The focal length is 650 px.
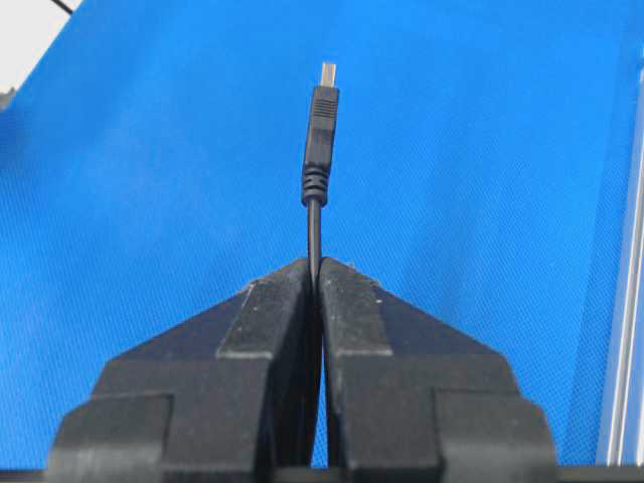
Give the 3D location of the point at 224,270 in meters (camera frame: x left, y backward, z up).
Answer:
(0.033, -0.236, -0.007)

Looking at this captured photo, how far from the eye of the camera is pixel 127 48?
28.5cm

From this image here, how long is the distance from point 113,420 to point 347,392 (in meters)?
0.025

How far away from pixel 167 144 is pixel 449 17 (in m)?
0.142

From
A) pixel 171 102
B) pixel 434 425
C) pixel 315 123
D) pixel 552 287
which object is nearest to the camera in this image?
pixel 434 425

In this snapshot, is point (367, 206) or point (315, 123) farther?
point (367, 206)

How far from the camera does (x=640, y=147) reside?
0.262 metres

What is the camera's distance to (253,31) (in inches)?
11.48

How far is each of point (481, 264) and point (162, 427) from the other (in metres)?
0.190

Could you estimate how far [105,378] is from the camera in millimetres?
75

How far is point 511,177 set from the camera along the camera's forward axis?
0.258 m

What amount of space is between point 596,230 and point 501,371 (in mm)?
192

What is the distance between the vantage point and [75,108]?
268 millimetres

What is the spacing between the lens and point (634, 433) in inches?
7.87

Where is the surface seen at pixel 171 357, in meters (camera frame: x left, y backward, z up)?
(0.018, -0.080, -0.013)

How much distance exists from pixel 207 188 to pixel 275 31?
0.288 ft

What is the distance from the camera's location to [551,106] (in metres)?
0.276

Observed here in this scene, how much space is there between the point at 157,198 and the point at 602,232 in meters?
0.169

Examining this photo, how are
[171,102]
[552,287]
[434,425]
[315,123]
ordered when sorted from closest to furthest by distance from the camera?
[434,425] → [315,123] → [552,287] → [171,102]

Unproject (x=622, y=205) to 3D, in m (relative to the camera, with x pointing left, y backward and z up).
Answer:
(-0.119, -0.254, 0.018)

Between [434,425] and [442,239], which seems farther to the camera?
[442,239]

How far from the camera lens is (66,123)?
265 mm

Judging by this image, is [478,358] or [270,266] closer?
[478,358]
